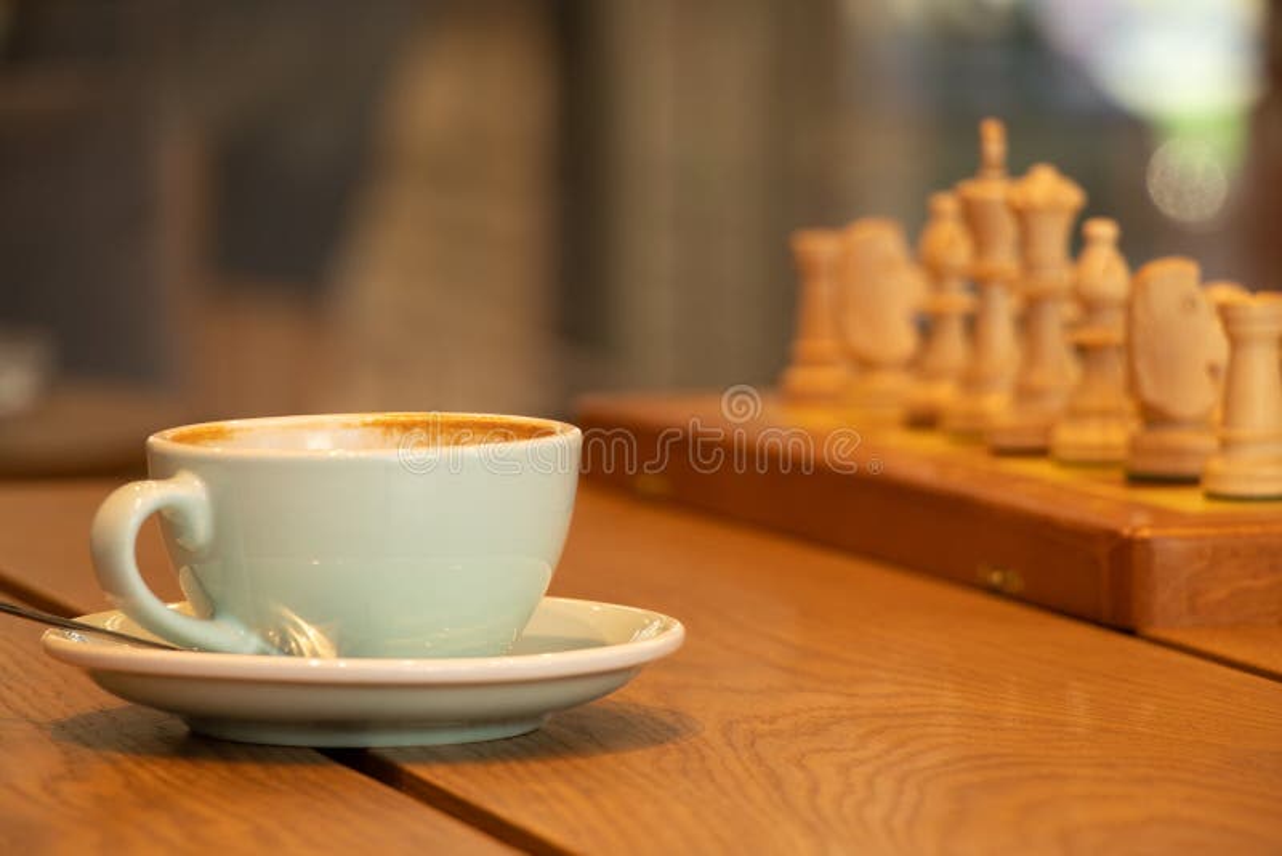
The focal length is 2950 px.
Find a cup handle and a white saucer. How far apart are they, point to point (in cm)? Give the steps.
Cup handle: pixel (129, 576), depth ≈ 69.0 cm
White saucer: pixel (380, 685), depth ≈ 67.2 cm
Difference across the image ≈ 6.5 cm
Depth difference = 69.0 − 67.2 = 1.8 cm
Total distance = √(difference across the image² + depth difference²) = √(6.5² + 1.8²) = 6.7 cm
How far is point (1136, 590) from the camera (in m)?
0.869
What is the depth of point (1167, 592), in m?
0.869
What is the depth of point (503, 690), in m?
0.678
